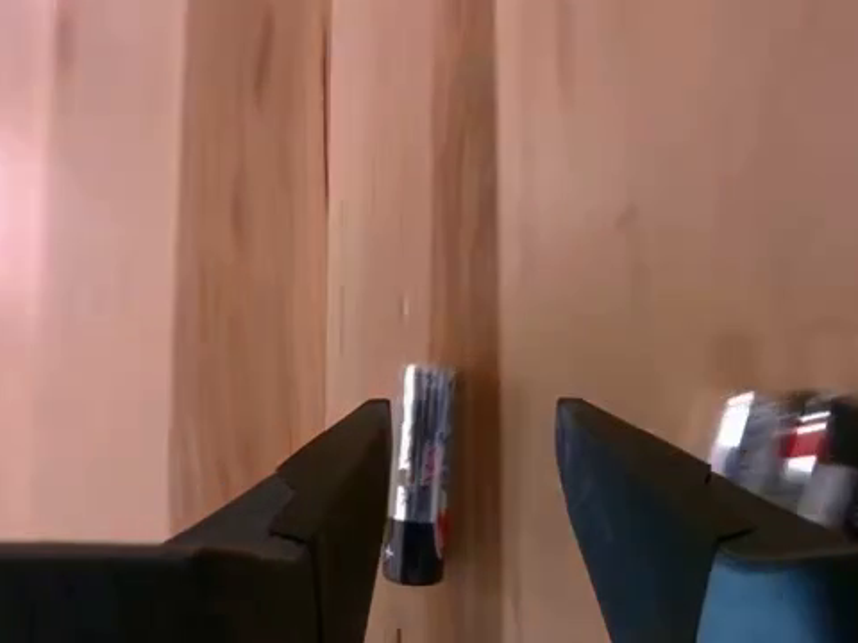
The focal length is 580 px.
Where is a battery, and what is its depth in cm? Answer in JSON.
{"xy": [415, 517], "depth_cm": 12.9}
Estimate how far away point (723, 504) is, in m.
0.066
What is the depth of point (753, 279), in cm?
12.7
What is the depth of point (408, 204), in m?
0.143
